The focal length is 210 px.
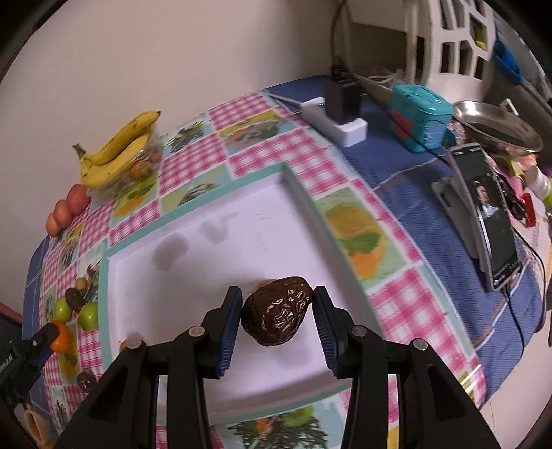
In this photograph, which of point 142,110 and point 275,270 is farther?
point 142,110

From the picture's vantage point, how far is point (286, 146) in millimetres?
283

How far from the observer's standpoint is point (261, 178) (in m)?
0.247

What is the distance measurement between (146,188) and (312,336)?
348 mm

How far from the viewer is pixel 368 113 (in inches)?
12.24

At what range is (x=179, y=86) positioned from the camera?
35.4 centimetres

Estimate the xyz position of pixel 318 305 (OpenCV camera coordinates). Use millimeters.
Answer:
(23, 35, 105)

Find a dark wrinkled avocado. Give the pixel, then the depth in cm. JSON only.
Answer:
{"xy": [276, 314], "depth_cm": 10.5}

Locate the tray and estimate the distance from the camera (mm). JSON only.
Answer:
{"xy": [193, 207], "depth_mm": 247}

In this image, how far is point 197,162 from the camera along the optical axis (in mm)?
312

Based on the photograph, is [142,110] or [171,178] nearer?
[171,178]

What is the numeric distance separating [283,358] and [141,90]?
55.6 centimetres

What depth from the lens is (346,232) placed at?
21.3 cm

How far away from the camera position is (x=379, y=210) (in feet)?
0.708

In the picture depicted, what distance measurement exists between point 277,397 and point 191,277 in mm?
154

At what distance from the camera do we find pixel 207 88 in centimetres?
38.5

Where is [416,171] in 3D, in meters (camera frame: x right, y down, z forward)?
(0.189, -0.088, 0.226)

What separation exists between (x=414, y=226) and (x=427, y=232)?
0.017m

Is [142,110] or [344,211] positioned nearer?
[344,211]
